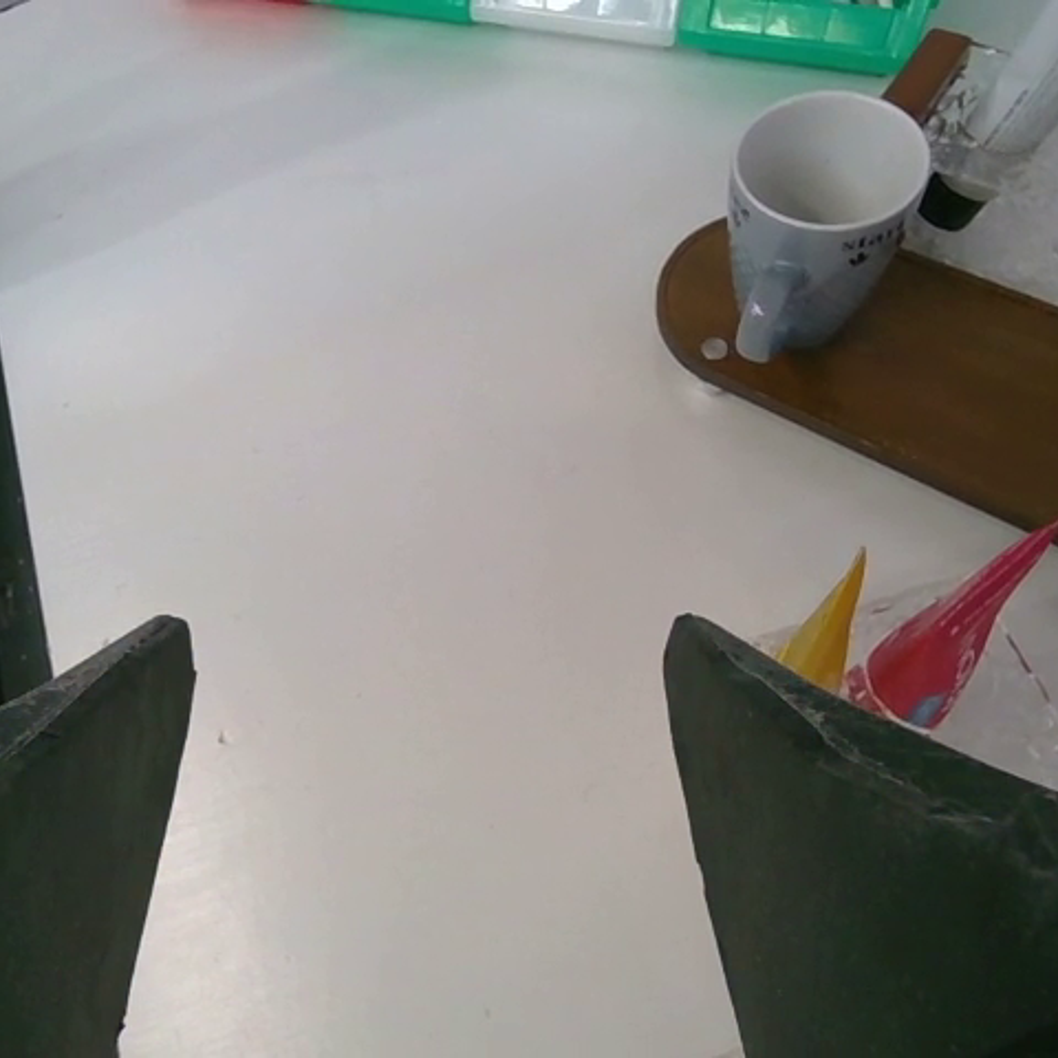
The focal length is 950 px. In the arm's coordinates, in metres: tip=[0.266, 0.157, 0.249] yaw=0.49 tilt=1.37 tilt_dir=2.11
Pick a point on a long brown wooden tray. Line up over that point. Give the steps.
Long brown wooden tray: pixel (1039, 413)
Where the gripper would land: (560, 856)
Offset right in the image ≈ 0.205 m
Offset up in the image ≈ 0.163 m
Image right, in the arm's axes = (cos(yaw), sin(yaw)) = (cos(0.49), sin(0.49)) = (0.882, 0.471)
Image up, in the arm's axes = (-sin(yaw), cos(yaw)) = (-0.471, 0.882)
Move = offset right * image right + offset up * image up = 0.205 * (0.882, 0.471) + 0.163 * (-0.471, 0.882) = (0.104, 0.240) m
New position = tip + move = (0.266, 0.157) + (0.104, 0.240) = (0.370, 0.397) m
Distance to move = sqrt(0.104^2 + 0.240^2) = 0.262 m
Already lined up (within 0.02 m)? 0.262 >= 0.02, so no
